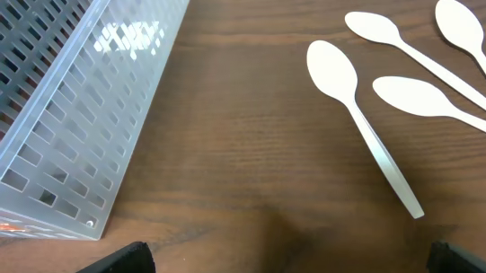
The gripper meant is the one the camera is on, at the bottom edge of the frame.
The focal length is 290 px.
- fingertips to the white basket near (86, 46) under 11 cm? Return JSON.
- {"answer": false}
